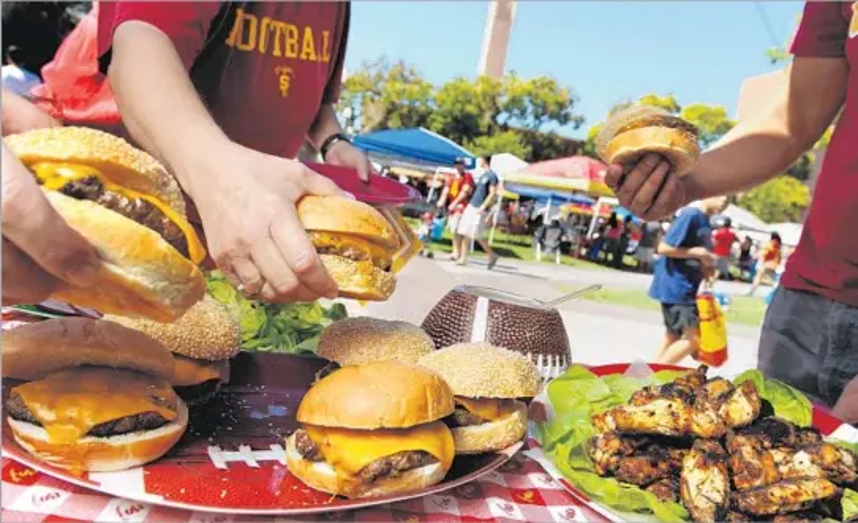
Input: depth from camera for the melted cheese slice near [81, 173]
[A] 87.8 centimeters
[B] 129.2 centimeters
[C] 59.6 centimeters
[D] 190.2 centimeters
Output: [C]
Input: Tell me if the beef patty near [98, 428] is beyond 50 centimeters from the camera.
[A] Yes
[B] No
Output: [A]
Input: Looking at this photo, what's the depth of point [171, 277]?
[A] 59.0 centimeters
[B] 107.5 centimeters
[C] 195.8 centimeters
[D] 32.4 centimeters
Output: [A]
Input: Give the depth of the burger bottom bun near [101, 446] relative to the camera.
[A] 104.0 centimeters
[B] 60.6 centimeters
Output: [B]
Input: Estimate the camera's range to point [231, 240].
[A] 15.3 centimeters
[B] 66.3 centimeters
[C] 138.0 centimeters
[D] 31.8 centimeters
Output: [B]
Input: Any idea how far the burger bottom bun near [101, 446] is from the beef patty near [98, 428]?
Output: 1.5 centimeters.
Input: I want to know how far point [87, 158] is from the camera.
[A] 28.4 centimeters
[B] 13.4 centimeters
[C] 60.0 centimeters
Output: [C]
